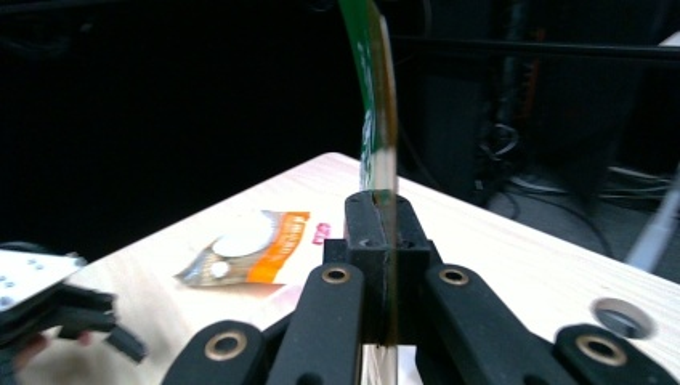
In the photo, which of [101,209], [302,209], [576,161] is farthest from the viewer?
[576,161]

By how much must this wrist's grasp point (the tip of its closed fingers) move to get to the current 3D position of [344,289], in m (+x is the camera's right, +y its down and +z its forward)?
(-0.008, 0.012, -0.047)

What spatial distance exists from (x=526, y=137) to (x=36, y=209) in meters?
1.948

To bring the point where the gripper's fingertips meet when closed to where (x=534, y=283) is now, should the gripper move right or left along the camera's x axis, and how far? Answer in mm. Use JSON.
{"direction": "right", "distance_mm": 213}

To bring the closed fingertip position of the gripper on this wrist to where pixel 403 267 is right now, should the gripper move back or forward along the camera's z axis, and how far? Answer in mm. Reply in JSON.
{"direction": "back", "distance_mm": 37}

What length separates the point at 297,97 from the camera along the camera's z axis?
1285 mm

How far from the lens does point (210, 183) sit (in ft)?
3.842

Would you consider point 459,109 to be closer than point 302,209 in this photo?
No

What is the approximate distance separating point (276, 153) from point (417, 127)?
0.654m

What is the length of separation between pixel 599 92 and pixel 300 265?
4.528ft

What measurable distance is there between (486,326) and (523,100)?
6.417 feet

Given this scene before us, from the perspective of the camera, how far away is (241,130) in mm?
1184

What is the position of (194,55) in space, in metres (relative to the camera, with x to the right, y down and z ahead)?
(-0.423, -0.401, 1.015)

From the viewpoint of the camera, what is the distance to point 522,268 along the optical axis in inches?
16.32

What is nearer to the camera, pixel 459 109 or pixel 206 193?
pixel 206 193

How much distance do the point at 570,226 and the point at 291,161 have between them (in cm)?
122.7

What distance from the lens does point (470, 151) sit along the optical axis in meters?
1.437

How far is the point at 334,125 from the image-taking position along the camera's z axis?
4.753ft

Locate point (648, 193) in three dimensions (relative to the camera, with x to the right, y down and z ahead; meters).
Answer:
(1.448, 0.004, 1.620)

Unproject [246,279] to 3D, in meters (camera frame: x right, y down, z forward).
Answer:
(-0.109, 0.102, 0.405)

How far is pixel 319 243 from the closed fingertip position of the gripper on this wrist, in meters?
0.356

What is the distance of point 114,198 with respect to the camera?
0.996 metres

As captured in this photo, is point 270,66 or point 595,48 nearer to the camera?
point 595,48

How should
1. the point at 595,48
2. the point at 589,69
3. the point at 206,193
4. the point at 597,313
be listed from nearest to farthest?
the point at 597,313 → the point at 595,48 → the point at 206,193 → the point at 589,69

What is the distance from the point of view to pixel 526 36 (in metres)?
1.445

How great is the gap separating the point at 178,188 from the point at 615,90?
148.9 centimetres

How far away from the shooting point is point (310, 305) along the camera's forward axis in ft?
0.201
